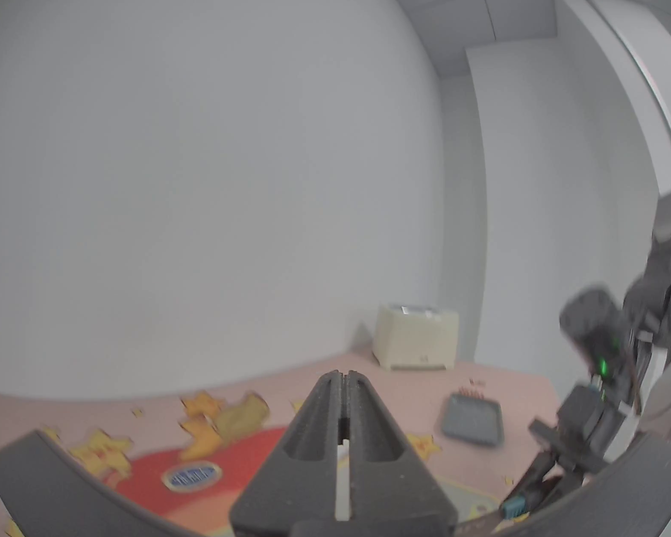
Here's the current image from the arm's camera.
Prompt: Estimate how far from the lens the grey tray at column 473, row 420 is.
Response: Somewhere near 30.2 cm.

Prompt: I want to know how far the toaster at column 414, row 335 is from the grey tray at column 473, row 420.
Response: Best guess: 27.3 cm.

Prompt: Is the toaster at column 414, row 335 in excess of 40 cm from the lens?
Response: yes

Prompt: what is distance of point column 423, row 144 to the camera
Response: Close to 100.9 cm.

Prompt: point column 174, row 147 or point column 468, row 194 nearer to camera
Response: Point column 174, row 147 is the nearer one.

Prompt: Which one's further back, point column 347, row 225 or point column 287, row 133?
Response: It would be point column 347, row 225.

Prompt: Depth of point column 445, row 136 from the viewer?
Response: Close to 118.3 cm.

